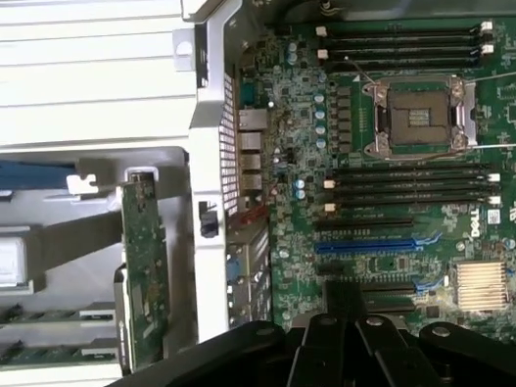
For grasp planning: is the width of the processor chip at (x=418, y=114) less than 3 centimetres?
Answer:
No
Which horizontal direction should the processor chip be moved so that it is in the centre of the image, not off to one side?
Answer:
Left
